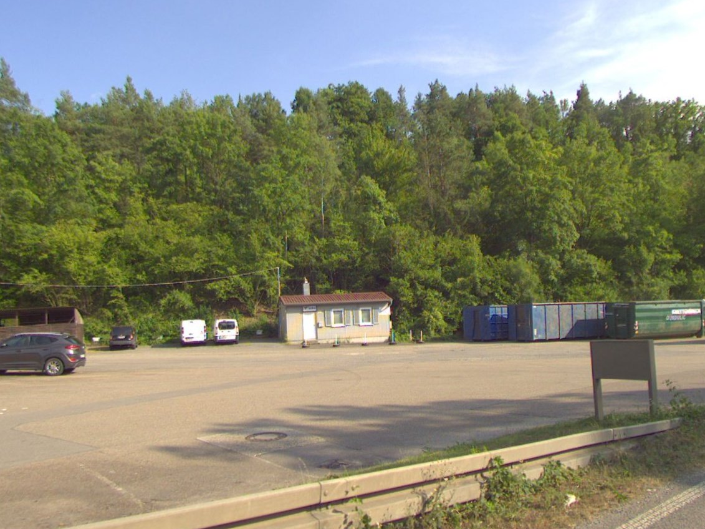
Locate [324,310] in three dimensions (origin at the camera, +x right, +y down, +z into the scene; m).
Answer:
(-2.23, 3.43, 47.84)

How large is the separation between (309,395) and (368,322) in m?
32.8

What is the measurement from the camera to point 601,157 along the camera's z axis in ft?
209

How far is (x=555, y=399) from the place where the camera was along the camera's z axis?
45.6 ft

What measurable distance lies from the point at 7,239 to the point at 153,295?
48.8 ft

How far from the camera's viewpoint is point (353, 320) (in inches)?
1903

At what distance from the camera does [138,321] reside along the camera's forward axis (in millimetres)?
51090

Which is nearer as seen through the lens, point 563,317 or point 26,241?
point 563,317

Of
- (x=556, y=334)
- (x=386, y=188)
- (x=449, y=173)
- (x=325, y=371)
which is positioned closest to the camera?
(x=325, y=371)

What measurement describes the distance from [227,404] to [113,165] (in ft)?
168

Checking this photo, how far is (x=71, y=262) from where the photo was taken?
165ft

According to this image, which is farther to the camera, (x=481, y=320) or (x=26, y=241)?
(x=26, y=241)

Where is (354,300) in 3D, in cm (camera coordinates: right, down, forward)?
(9, 278, 4841)

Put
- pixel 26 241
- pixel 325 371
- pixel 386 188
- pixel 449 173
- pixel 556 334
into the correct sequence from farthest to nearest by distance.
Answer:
pixel 386 188
pixel 449 173
pixel 26 241
pixel 556 334
pixel 325 371

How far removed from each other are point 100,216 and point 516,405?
5238cm

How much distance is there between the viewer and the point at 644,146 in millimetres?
78749

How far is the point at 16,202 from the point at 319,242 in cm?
2938

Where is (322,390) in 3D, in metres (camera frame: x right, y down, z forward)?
(-0.84, 3.33, 16.78)

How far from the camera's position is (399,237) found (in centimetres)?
5588

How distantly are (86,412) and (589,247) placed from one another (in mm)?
52476

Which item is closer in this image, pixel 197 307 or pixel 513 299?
pixel 513 299

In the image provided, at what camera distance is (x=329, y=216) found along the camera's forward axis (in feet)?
221

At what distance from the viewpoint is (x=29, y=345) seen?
23.0 m
